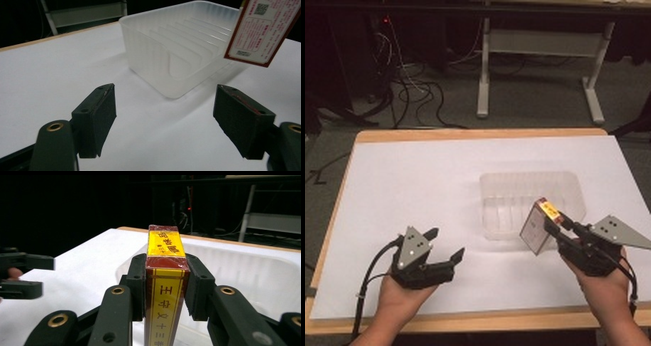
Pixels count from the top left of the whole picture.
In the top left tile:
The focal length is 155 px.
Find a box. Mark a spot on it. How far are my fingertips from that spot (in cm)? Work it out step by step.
Where the fingertips would meet: at (163, 95), depth ≈ 11.4 cm
Box: at (260, 30), depth ≈ 19.6 cm
Ahead = object depth − fingertip depth = 19.6 − 11.4 = 8.2 cm
Right of the fingertips ≈ 13.2 cm
Down from the fingertips ≈ -7.8 cm
Total distance = √(ahead² + right² + down²) = √(8.2² + 13.2² + (-7.8)²) = 17.4 cm
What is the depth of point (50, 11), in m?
1.362
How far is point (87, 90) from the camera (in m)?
0.259
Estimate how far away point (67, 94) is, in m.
0.252
